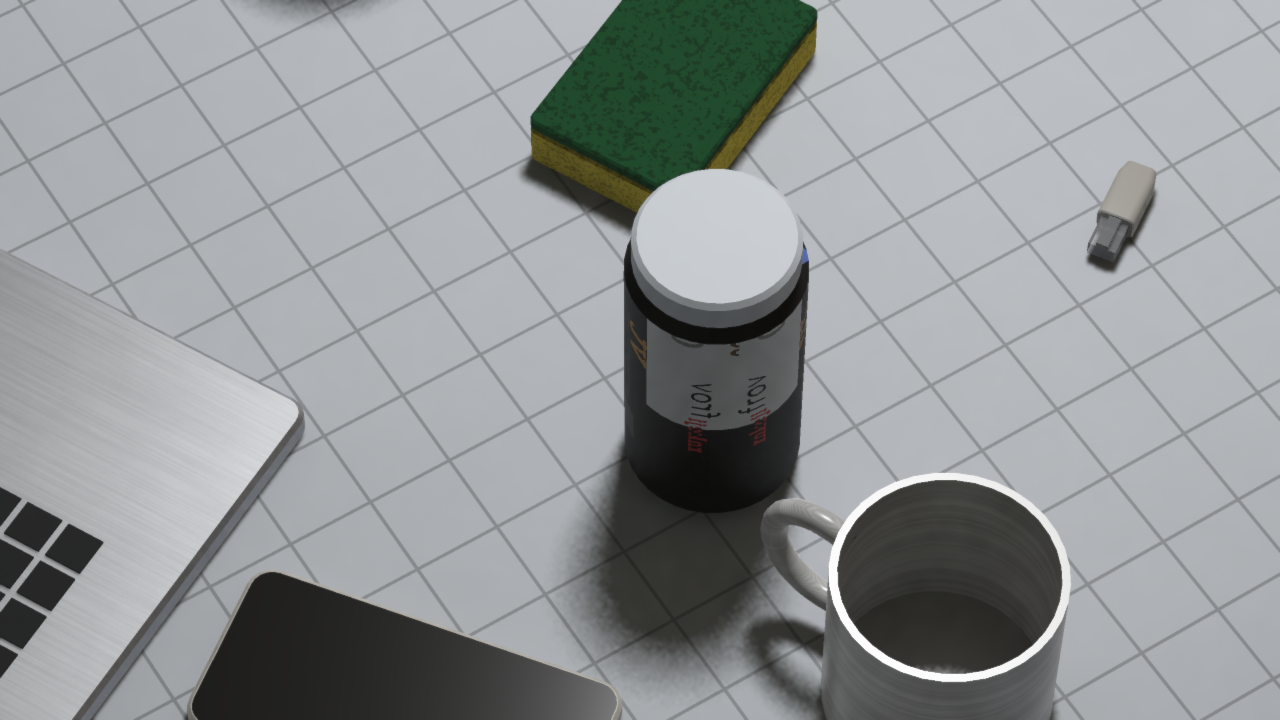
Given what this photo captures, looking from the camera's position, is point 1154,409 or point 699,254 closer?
point 699,254

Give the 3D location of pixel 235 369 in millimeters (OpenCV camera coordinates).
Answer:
(-158, 4, 1830)

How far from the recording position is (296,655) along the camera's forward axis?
5.784 feet

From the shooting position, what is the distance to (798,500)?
1725 millimetres

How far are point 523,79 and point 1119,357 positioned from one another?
0.27 metres

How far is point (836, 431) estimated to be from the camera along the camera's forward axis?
71.93 inches

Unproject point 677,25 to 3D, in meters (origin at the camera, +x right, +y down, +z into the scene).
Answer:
(0.015, -0.136, 1.900)

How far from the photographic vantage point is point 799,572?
1759mm

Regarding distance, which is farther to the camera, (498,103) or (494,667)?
(498,103)

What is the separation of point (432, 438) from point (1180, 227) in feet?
1.03

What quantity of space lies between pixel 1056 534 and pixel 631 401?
17.6 cm

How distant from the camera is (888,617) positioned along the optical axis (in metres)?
1.78

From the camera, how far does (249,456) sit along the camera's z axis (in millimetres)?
1806

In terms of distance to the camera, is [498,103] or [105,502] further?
[498,103]

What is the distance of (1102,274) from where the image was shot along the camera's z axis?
186.7cm

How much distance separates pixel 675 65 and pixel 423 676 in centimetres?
28.8

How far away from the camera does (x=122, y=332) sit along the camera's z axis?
1838mm
